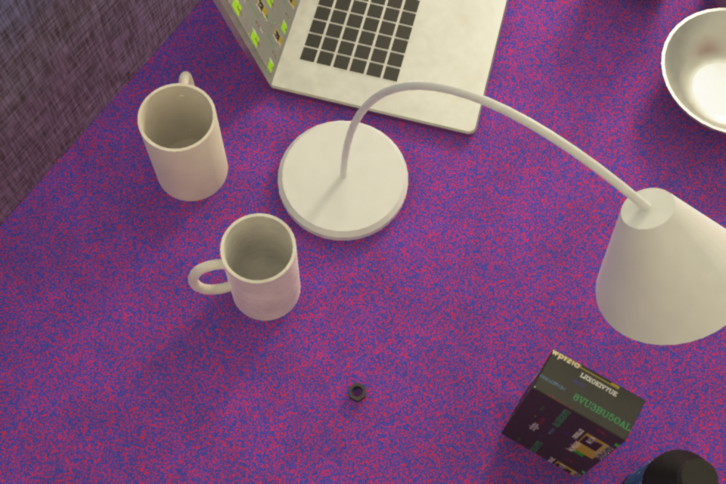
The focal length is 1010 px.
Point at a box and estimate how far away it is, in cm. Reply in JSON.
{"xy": [572, 415], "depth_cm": 81.7}
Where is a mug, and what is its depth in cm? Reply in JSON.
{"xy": [256, 259], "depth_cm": 103.5}
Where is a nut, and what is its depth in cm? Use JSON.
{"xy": [361, 388], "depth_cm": 98.2}
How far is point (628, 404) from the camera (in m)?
0.810
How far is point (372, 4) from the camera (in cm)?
115.0
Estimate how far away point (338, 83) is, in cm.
111.0
